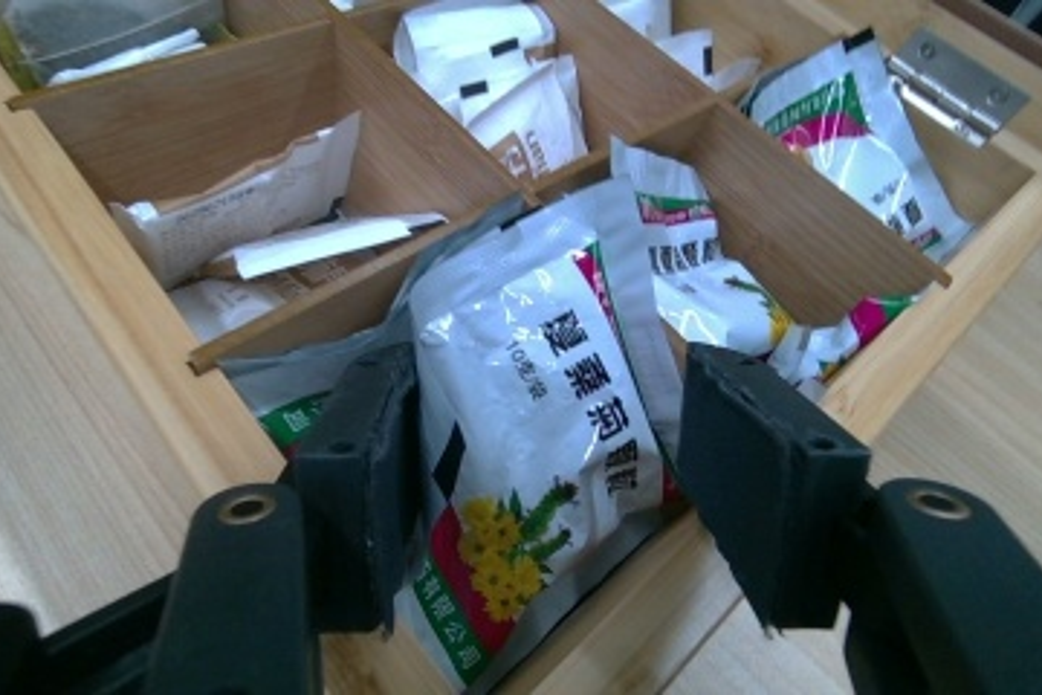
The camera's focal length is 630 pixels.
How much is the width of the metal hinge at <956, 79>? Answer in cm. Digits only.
1.9
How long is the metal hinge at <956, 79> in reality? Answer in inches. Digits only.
1.5
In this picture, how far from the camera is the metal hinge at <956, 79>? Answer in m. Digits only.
0.189
